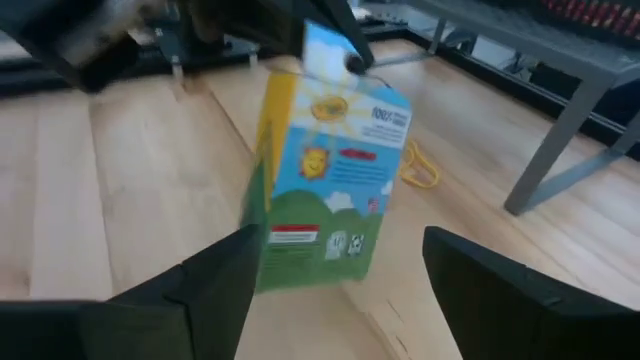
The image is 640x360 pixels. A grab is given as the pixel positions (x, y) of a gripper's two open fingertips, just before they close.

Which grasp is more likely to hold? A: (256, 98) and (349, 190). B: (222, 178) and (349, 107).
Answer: A

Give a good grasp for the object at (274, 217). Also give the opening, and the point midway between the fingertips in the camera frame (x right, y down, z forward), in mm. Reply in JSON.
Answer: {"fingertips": [[243, 155], [424, 128]], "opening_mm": 88, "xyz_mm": [11, -19, 146]}

